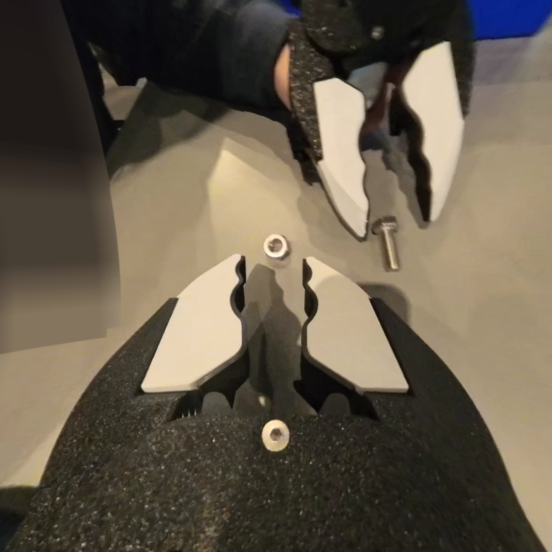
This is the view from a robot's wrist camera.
Not the pixel distance, the real one: how far is pixel [185, 13] from pixel [168, 377] in inches? Return JSON.
=> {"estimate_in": 12.0}
Figure out whether pixel [398, 267] or pixel [185, 13] is nearer the camera. Return JSON.
=> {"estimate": "pixel [398, 267]"}
distance camera pixel [168, 377]
Give it in inches. Return JSON.
=> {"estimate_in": 2.5}
Give the depth of pixel [452, 293] relative to the camera. Give it in inches. Return JSON.
=> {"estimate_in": 5.9}
Which of pixel [16, 381] and pixel [226, 34] is the camera farther from? Return JSON.
=> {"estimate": "pixel [226, 34]"}
Say how far pixel [398, 267] is from pixel [524, 130]. Give it in inches. Return JSON.
=> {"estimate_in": 7.2}
